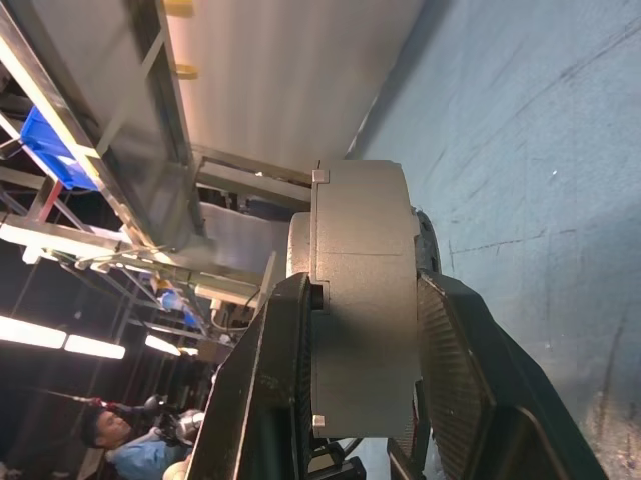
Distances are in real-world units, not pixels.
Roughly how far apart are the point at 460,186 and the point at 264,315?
262mm

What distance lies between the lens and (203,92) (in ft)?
2.917

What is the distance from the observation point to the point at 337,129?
2.984ft

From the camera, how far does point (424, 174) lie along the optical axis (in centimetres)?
38.9

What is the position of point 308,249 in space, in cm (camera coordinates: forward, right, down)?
(10.8, -0.2, 0.3)

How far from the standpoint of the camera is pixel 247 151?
3.400 ft

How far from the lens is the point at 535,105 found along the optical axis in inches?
9.07

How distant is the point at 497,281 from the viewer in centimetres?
22.3

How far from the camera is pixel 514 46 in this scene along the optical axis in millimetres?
274

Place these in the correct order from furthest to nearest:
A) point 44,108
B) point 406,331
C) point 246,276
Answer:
point 246,276 > point 44,108 > point 406,331

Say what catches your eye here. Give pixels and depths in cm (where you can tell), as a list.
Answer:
- person (105, 429)
- round silver-grey motor housing (365, 301): 9.3 cm

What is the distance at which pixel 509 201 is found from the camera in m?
0.231

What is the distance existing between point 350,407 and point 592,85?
0.634 feet

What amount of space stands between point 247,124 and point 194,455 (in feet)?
3.151

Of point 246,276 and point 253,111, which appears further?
point 246,276

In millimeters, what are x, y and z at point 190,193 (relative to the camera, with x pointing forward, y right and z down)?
(1041, -328, -123)

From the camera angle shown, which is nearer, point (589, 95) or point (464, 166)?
point (589, 95)

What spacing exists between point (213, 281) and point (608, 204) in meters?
0.941
